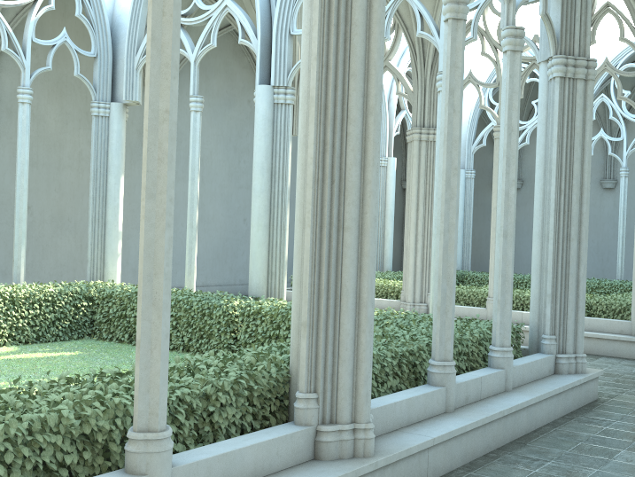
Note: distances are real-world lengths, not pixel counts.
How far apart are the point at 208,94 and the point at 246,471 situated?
60.0 feet

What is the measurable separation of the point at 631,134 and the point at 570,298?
18.4 metres

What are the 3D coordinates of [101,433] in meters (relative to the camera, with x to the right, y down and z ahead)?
(-1.21, 1.09, 4.50)

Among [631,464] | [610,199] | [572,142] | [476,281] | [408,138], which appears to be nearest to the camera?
[631,464]

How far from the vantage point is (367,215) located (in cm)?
541

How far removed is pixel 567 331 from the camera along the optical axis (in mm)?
9068

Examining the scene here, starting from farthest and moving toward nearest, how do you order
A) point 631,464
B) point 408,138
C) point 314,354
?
point 408,138 > point 631,464 > point 314,354

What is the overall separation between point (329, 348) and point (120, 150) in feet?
32.1

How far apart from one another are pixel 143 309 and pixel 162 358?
0.91ft

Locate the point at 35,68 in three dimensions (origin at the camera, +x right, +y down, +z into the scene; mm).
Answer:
(-6215, -3754, 17879)

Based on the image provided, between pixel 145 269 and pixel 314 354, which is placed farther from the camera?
pixel 314 354

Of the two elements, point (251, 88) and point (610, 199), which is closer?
point (251, 88)

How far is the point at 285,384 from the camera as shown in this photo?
5742mm

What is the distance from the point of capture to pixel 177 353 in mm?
11566

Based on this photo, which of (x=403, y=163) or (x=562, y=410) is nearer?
(x=562, y=410)

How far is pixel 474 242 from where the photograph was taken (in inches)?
1132

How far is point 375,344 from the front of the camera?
698 centimetres

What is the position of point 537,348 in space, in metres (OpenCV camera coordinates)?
(2.65, 1.33, 9.31)

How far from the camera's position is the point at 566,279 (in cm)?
907

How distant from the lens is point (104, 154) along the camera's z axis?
14.2m

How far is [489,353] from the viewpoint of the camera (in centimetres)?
799

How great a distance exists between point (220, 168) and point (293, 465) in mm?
17934

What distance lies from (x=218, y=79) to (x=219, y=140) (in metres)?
1.71
